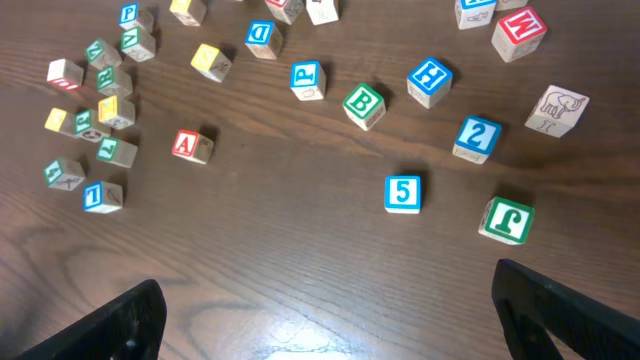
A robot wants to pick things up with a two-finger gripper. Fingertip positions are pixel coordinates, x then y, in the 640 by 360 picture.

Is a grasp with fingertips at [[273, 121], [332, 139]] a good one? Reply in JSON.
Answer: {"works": false, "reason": "misses"}

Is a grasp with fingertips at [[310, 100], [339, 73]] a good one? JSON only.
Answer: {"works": false, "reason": "finger_hits_object"}

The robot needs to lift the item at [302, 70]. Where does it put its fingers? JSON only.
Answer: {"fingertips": [[282, 80], [340, 95]]}

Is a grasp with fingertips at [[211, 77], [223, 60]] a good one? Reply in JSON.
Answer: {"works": false, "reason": "too_narrow"}

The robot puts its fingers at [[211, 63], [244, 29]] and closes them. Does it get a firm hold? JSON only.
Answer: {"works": false, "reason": "finger_hits_object"}

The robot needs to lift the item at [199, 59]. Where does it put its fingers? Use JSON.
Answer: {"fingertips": [[199, 84], [233, 50]]}

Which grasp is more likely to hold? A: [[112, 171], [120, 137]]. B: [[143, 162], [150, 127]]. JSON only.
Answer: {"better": "A", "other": "misses"}

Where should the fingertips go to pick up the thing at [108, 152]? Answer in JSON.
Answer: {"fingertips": [[114, 168], [127, 138]]}

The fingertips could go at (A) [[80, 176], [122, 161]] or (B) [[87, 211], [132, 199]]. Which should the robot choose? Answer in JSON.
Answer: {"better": "B", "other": "misses"}

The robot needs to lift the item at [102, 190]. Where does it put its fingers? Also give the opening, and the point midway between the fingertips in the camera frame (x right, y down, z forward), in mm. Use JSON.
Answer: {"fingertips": [[98, 179], [124, 217]], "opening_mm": 73, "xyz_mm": [-261, 25, 408]}

